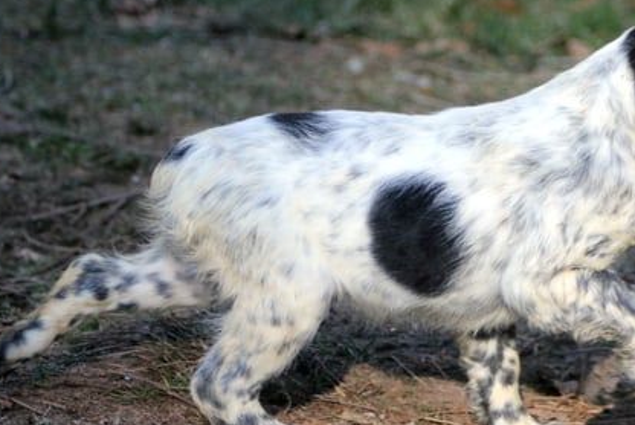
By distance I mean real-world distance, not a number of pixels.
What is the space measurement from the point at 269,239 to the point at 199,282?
1.26 ft

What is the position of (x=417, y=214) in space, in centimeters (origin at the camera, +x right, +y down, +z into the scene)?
(31, 1, 455)

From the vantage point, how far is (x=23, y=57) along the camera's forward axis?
26.7ft

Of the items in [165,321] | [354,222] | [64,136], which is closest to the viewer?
[354,222]

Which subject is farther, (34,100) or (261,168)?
(34,100)

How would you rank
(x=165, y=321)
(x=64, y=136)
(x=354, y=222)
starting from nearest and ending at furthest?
(x=354, y=222) → (x=165, y=321) → (x=64, y=136)

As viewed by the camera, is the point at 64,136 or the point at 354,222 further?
the point at 64,136

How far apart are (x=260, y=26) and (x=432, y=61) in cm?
111

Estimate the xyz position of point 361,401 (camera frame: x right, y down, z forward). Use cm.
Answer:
(15, 66, 511)

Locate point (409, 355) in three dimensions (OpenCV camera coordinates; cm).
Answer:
(35, 55, 553)

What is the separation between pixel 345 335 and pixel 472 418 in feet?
2.44

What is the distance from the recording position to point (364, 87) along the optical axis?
8125mm

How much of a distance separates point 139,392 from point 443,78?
4015 millimetres

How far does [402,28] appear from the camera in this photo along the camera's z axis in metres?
9.26

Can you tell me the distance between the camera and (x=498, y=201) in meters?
4.56

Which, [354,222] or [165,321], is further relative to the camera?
[165,321]

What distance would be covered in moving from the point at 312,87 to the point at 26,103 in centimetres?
156

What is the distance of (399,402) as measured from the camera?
5126 mm

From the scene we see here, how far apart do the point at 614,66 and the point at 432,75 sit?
3879 millimetres

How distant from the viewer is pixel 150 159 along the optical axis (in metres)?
6.92

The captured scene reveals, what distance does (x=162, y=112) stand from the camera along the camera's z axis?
747 centimetres

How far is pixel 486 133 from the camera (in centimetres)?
469

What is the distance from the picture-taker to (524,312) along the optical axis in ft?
15.0
